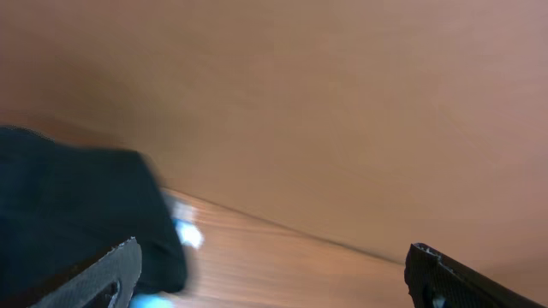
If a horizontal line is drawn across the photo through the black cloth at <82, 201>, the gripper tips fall below it.
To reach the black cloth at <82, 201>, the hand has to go left.
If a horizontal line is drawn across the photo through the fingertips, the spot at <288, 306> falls below it.
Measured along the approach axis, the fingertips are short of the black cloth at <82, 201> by 13.7 centimeters.
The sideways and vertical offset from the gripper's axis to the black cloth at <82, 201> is 17.6 centimeters left and 7.7 centimeters down.
